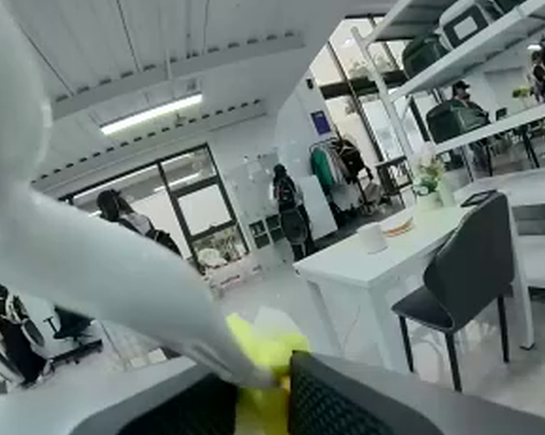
From the look of it, the point at x=429, y=164 is 107 cm from the camera.
Comparing how far the point at x=68, y=125 and the point at x=104, y=38 are from the camera, the farther is the point at x=68, y=125.
Of the point at x=159, y=112 and the point at x=342, y=95, the camera is closer to the point at x=159, y=112.
The z-distance from the camera to the point at x=72, y=321 is 379 cm.
The scene depth at the point at x=363, y=200 is 482 cm.
